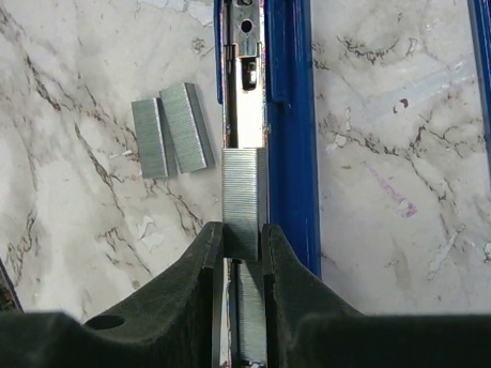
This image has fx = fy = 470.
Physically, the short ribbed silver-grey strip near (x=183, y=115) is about 3.4 cm in length.
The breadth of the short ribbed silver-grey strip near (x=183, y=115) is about 1.5 cm.
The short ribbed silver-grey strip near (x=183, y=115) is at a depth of 18.7 cm.
